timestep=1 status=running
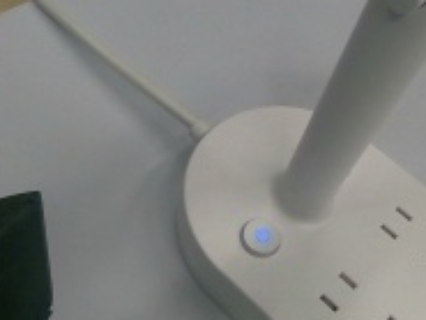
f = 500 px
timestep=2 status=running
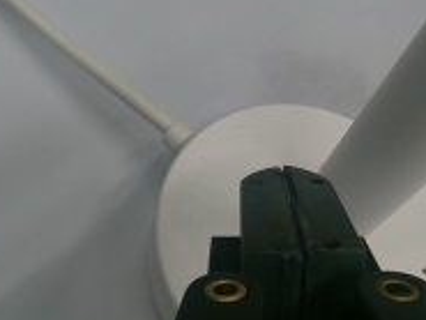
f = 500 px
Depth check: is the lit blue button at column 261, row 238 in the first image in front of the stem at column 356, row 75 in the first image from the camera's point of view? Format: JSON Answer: {"estimate": false}
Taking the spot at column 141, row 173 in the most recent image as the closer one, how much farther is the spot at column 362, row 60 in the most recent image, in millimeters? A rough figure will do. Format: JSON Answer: {"estimate_mm": 53}
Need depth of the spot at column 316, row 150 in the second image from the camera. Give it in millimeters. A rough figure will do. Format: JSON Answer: {"estimate_mm": 169}
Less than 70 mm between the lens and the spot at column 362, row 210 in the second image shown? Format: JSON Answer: {"estimate": false}
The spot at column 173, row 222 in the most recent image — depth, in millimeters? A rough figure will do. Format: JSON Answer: {"estimate_mm": 147}
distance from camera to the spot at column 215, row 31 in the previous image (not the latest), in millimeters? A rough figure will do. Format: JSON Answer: {"estimate_mm": 300}
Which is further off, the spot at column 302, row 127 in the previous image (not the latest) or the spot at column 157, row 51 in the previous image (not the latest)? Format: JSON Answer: {"estimate": "spot at column 157, row 51 in the previous image (not the latest)"}
